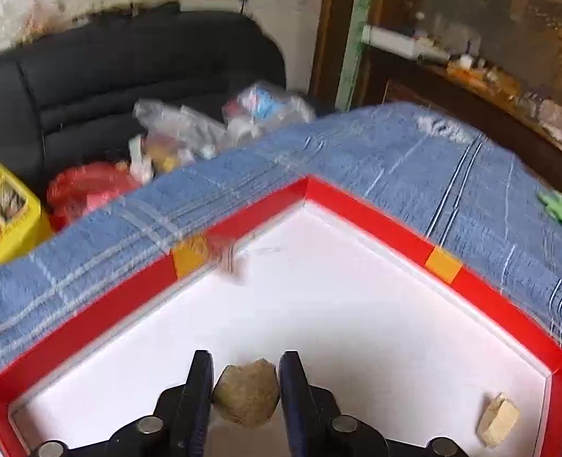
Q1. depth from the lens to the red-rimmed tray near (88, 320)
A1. Somewhere near 13.3 centimeters.

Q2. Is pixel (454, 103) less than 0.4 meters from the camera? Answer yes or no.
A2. no

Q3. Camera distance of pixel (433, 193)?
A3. Around 34.0 centimeters.

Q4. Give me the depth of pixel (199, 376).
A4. Looks like 9.1 centimeters.

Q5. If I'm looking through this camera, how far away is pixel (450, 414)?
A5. Pixel (450, 414) sits about 14.7 centimeters away.

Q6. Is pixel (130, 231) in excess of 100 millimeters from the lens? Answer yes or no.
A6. yes

